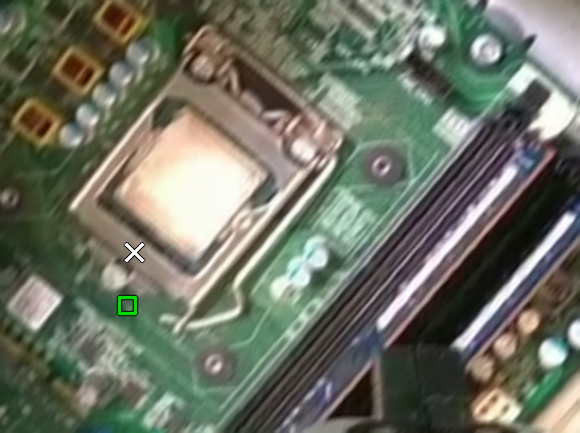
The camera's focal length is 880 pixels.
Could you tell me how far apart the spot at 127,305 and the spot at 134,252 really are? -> Straight line: 1.8 cm.
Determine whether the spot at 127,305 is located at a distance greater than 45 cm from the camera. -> No.
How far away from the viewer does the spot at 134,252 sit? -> About 25.1 cm.
